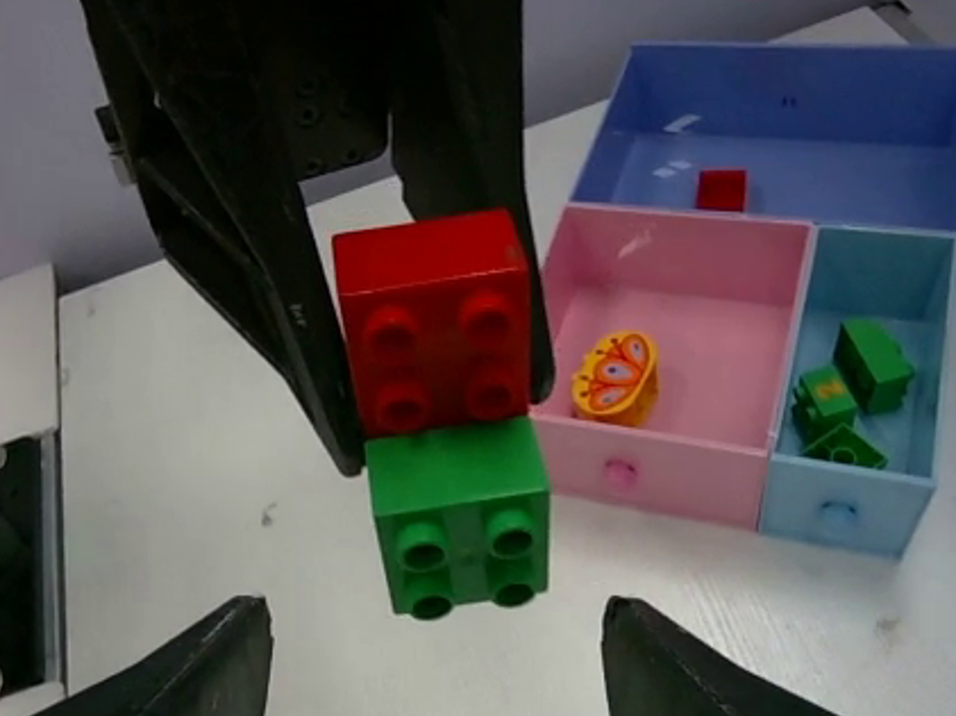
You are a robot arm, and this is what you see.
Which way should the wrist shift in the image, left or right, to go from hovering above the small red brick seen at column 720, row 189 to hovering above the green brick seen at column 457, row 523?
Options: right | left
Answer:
left
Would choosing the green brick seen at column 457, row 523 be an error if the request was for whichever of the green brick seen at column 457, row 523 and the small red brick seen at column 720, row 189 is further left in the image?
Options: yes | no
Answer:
no
